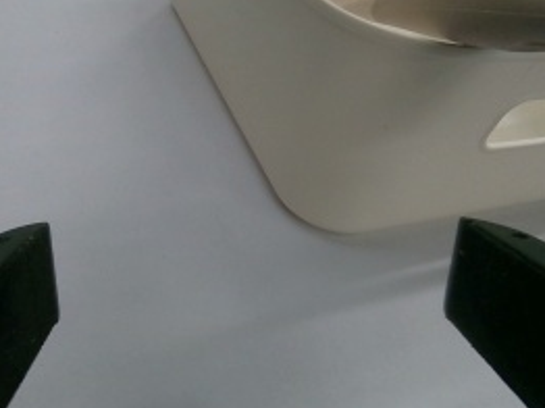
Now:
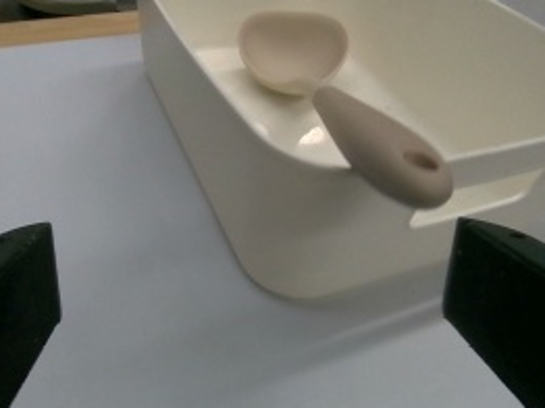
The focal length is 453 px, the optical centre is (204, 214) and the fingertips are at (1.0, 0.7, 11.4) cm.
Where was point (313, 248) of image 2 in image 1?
[378, 161]
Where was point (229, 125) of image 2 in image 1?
[288, 11]
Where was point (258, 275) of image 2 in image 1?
[299, 208]
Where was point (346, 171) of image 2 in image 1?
[444, 47]
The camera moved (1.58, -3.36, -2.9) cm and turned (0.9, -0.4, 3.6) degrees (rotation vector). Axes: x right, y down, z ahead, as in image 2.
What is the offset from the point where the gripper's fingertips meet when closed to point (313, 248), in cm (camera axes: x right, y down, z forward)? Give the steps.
Match in image 1: (378, 161)
Lens distortion: small
Corrected for the turn = (378, 161) rotated by (-0.9, 0.4, -3.6) degrees = (378, 157)
Parallax in y = 157 - 248 = -91 px
Pixels from centre = 157 - 214 = -57 px
Depth = (focal length · move down - pixels from centre · move ahead) / parallax = (453 · (-3.36) - (-57) · (-2.9)) / (-91) = (-1522.08 - 165.3) / (-91) = -1687.38 / (-91) = 18.5 cm
Right of the camera = (x - centre x) · depth / focal length = (313 - 204) · 18.5 / 453 = 4.5 cm
Down from the camera = (y - centre y) · depth / focal length = (248 - 214) · 18.5 / 453 = 1.4 cm
Offset = (right, down, depth) - fingertips = (4.5, 1.4, 18.5) - (1.0, 0.7, 11.4) = (3.5, 0.7, 7.1) cm
If I closed now, would that point be between the fingertips? no
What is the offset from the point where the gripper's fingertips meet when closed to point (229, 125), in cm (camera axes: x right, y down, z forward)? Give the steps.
Match in image 1: (288, 11)
Lens distortion: small
Corrected for the turn = (288, 11) rotated by (-0.9, 0.4, -3.6) degrees = (278, 14)
Parallax in y = 14 - 125 = -111 px
Pixels from centre = 14 - 214 = -200 px
Depth = (focal length · move down - pixels from centre · move ahead) / parallax = (453 · (-3.36) - (-200) · (-2.9)) / (-111) = (-1522.08 - 580) / (-111) = -2102.08 / (-111) = 18.9 cm
Right of the camera = (x - centre x) · depth / focal length = (229 - 204) · 18.9 / 453 = 1.0 cm
Down from the camera = (y - centre y) · depth / focal length = (125 - 214) · 18.9 / 453 = -3.7 cm
Offset = (right, down, depth) - fingertips = (1.0, -3.7, 18.9) - (1.0, 0.7, 11.4) = (0.0, -4.4, 7.5) cm
If I closed now, would that point be between the fingertips? no
